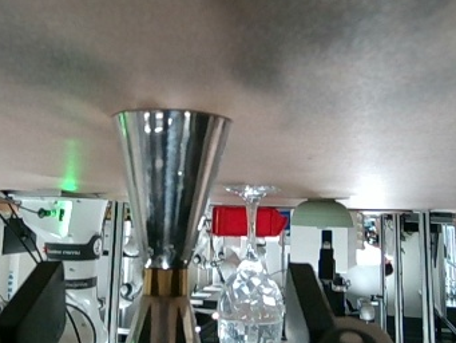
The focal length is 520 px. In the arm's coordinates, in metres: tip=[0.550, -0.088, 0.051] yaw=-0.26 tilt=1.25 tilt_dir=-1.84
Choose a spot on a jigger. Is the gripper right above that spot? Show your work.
Jigger: pixel (165, 236)
Where the gripper would land: (173, 291)
Offset right in the picture ≈ -0.003 m
Offset up in the picture ≈ 0.002 m
Picture right, in the arm's axes = (cos(yaw), sin(yaw)) = (cos(-0.26), sin(-0.26)) = (0.966, -0.257)
Picture up, in the arm's axes = (-sin(yaw), cos(yaw)) = (0.257, 0.966)
Move = offset right × picture right + offset up × picture up = -0.003 × (0.966, -0.257) + 0.002 × (0.257, 0.966) = (-0.002, 0.003) m
Goal = tip + move = (0.550, -0.088) + (-0.002, 0.003) = (0.548, -0.085) m
Distance to move = √((-0.002)² + 0.003²) = 0.004 m
Lined up (within 0.02 m)? 0.004 < 0.02, so yes
